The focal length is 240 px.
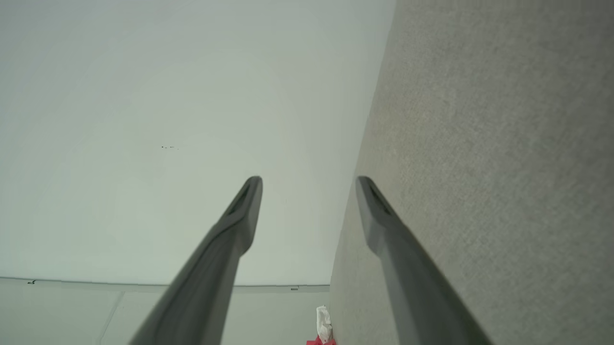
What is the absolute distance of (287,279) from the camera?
3.575 ft

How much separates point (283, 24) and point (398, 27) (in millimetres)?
299

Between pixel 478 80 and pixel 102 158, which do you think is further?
pixel 102 158

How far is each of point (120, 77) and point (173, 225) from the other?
21.41 inches

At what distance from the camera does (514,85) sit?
0.137 m

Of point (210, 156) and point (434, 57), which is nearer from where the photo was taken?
point (434, 57)

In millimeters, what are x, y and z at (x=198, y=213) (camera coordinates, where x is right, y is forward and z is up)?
(-389, 842, -160)

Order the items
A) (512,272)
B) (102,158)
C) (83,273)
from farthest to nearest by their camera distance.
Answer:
(83,273) > (102,158) > (512,272)

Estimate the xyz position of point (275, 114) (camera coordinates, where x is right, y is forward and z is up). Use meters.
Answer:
(-0.082, 0.629, 0.150)

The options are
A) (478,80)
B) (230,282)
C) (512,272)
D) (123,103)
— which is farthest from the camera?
(123,103)

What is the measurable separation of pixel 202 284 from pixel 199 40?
23.98 inches

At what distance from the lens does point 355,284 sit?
41.7 cm

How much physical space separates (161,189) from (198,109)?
0.340m

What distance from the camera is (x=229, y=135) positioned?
26.20 inches

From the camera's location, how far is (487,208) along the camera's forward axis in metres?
0.155

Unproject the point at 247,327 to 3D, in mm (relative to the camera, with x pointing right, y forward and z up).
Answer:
(-248, 965, -668)

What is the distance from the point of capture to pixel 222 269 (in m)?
0.070

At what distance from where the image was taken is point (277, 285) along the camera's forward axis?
1.117 metres

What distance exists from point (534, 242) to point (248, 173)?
687mm

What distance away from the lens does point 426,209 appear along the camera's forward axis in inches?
8.57

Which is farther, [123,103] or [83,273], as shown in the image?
[83,273]

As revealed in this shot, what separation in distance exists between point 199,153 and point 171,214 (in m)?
0.309

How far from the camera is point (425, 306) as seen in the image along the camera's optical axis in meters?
0.056
